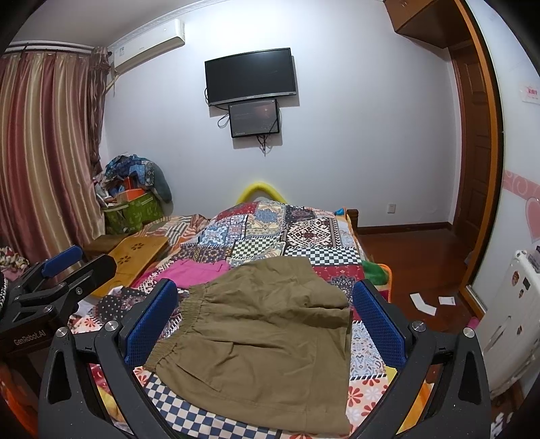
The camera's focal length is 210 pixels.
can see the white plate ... no
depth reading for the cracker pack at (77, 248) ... cracker pack not found
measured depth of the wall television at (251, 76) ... 1.4 m
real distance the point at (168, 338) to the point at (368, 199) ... 1.9 m
